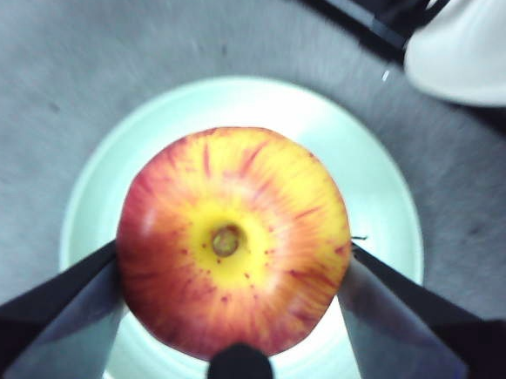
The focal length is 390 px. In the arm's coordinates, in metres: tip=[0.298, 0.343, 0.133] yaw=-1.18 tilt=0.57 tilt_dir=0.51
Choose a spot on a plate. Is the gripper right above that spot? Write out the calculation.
Plate: at (367, 176)
Going straight down, the gripper lands at: (233, 244)
Gap right in the image ≈ 0.072 m
Gap up in the image ≈ 0.041 m
Image right, in the arm's axes = (cos(yaw), sin(yaw)) = (cos(-1.18), sin(-1.18)) = (0.381, -0.925)
Image up, in the arm's axes = (-sin(yaw), cos(yaw)) = (0.925, 0.381)
Move = gap right * image right + gap up * image up = 0.072 * (0.381, -0.925) + 0.041 * (0.925, 0.381) = (0.065, -0.051) m
New position = tip + move = (0.298, 0.343) + (0.065, -0.051) = (0.363, 0.292) m
Length of the move = sqrt(0.065^2 + (-0.051)^2) = 0.083 m
Lined up (within 0.02 m)? 0.083 >= 0.02, so no
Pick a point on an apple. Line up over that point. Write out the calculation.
Apple: at (233, 237)
Going straight down, the gripper lands at: (233, 244)
Gap right in the image ≈ 0.002 m
Gap up in the image ≈ 0.002 m
Image right, in the arm's axes = (cos(yaw), sin(yaw)) = (cos(-1.18), sin(-1.18)) = (0.381, -0.925)
Image up, in the arm's axes = (-sin(yaw), cos(yaw)) = (0.925, 0.381)
Move = gap right * image right + gap up * image up = 0.002 * (0.381, -0.925) + 0.002 * (0.925, 0.381) = (0.003, -0.001) m
New position = tip + move = (0.298, 0.343) + (0.003, -0.001) = (0.301, 0.342) m
Length of the move = sqrt(0.003^2 + (-0.001)^2) = 0.003 m
Lined up before the move (within 0.02 m)? 0.003 < 0.02, so yes
